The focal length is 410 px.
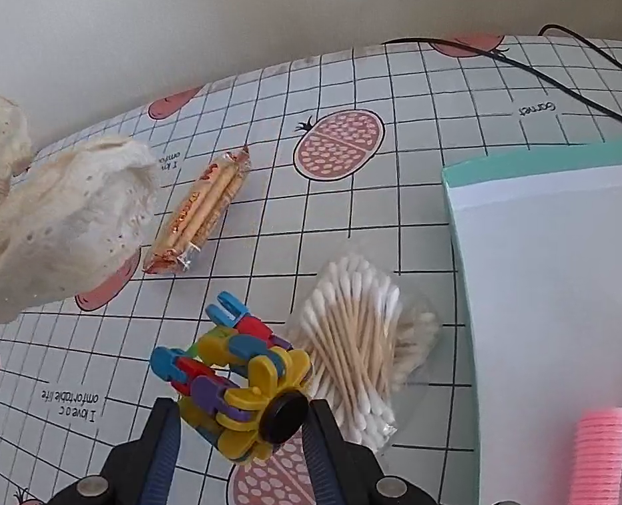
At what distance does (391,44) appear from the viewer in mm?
324

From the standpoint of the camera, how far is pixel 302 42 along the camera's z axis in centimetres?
40.3

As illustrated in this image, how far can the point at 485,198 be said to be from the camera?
0.208 meters

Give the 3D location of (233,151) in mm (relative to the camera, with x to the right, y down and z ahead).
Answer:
(-58, -80, 310)

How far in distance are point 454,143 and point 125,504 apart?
0.828 feet

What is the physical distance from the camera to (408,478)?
15.5 centimetres

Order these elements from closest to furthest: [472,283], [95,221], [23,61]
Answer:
[95,221] → [472,283] → [23,61]

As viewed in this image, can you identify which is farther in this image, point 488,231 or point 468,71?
point 468,71

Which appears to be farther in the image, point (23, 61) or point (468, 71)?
point (23, 61)

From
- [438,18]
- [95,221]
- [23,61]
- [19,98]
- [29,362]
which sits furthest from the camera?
[19,98]

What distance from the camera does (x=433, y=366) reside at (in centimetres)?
18.0

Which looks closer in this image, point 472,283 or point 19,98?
point 472,283

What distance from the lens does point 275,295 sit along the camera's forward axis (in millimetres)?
228

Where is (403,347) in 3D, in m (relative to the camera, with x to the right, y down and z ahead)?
(0.043, 0.042, 0.180)

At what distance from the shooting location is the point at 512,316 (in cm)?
17.6

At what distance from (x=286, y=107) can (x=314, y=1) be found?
146 mm

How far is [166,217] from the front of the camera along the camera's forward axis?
0.968 ft

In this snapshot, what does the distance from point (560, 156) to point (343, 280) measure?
134 millimetres

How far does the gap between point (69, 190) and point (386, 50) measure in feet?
0.977

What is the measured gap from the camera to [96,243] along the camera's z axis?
11.2 cm

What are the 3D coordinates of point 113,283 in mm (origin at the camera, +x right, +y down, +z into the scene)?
(-145, 21, 278)

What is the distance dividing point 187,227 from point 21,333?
0.683 feet

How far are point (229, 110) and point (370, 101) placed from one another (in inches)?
5.05
